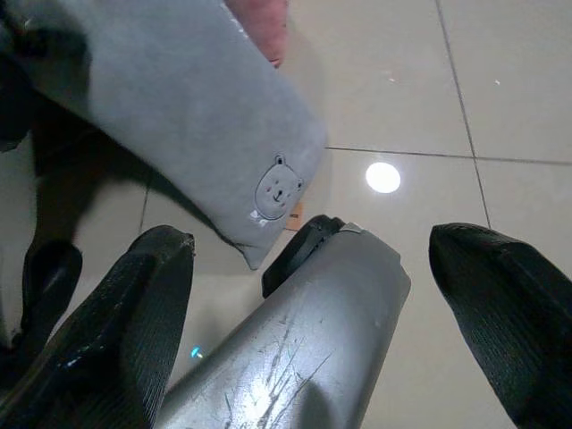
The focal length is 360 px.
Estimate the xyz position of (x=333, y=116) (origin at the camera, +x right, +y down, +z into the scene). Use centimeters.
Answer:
(8.7, -17.0, 65.3)

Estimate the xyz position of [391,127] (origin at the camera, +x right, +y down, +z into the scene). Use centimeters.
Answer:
(19.1, -15.1, 65.6)

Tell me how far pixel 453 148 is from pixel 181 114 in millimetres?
485

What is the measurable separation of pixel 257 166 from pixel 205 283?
20.2cm

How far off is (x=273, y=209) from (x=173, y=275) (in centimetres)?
42.6

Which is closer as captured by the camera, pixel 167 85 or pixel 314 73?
pixel 167 85

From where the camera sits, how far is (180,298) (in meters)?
0.092

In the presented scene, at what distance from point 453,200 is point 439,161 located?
0.076m

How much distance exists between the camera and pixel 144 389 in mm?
68

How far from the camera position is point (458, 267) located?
8.8 cm

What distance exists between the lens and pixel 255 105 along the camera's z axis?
0.442 meters

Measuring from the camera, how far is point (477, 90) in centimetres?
70.9

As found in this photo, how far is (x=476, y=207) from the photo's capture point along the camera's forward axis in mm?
605

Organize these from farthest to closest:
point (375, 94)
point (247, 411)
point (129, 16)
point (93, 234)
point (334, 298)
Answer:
point (375, 94), point (93, 234), point (129, 16), point (334, 298), point (247, 411)

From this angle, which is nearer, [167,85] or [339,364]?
[339,364]

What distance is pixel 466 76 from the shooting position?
0.721 metres

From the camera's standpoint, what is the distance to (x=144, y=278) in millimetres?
70

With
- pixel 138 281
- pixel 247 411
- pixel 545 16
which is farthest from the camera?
pixel 545 16

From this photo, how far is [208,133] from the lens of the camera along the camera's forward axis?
0.418 metres

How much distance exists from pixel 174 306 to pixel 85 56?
0.320 metres

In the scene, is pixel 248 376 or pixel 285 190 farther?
pixel 285 190

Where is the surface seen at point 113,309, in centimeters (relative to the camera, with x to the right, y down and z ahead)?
(-3.0, 1.7, 6.3)

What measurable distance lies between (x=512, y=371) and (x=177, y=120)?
38.4 centimetres
